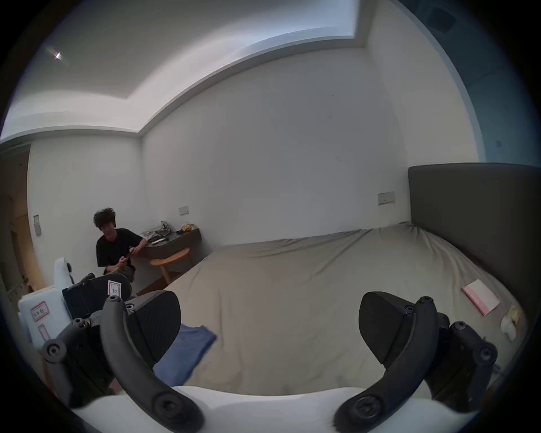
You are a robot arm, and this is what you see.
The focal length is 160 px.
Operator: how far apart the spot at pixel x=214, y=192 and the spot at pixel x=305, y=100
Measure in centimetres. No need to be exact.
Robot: 130 cm.
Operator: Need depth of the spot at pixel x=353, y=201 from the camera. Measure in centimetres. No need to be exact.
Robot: 127 cm.
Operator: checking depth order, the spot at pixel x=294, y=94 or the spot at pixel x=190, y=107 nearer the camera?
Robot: The spot at pixel x=294, y=94.
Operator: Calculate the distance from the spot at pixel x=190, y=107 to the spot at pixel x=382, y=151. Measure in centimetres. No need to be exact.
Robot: 209 cm.
